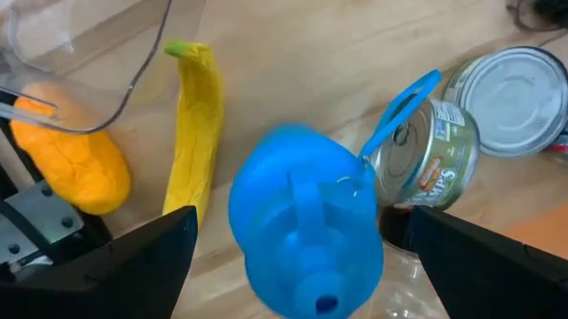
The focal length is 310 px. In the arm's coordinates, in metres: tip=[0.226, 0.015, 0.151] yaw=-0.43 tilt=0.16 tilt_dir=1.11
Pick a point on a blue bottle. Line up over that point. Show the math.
Blue bottle: pixel (304, 202)
Where the gripper would land: (306, 216)
Offset right in the image ≈ -0.002 m
Offset up in the image ≈ 0.009 m
Image right, in the arm's axes = (cos(yaw), sin(yaw)) = (cos(-0.43), sin(-0.43)) = (0.909, -0.417)
Image up, in the arm's axes = (-sin(yaw), cos(yaw)) = (0.417, 0.909)
Move = offset right * image right + offset up * image up = -0.002 * (0.909, -0.417) + 0.009 * (0.417, 0.909) = (0.002, 0.009) m
Goal = tip + move = (0.226, 0.015) + (0.002, 0.009) = (0.228, 0.024) m
Length of the move = sqrt(0.002^2 + 0.009^2) = 0.009 m
Lined up before the move (within 0.02 m)? 0.009 < 0.02, so yes
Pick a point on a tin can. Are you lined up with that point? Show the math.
Tin can: pixel (425, 159)
Where the gripper would land: (306, 216)
Offset right in the image ≈ 0.082 m
Offset up in the image ≈ 0.004 m
Image right, in the arm's axes = (cos(yaw), sin(yaw)) = (cos(-0.43), sin(-0.43)) = (0.909, -0.417)
Image up, in the arm's axes = (-sin(yaw), cos(yaw)) = (0.417, 0.909)
Move = offset right * image right + offset up * image up = 0.082 * (0.909, -0.417) + 0.004 * (0.417, 0.909) = (0.076, -0.031) m
Goal = tip + move = (0.226, 0.015) + (0.076, -0.031) = (0.302, -0.016) m
Length of the move = sqrt(0.076^2 + (-0.031)^2) = 0.082 m
Lined up (within 0.02 m)? 0.082 >= 0.02, so no
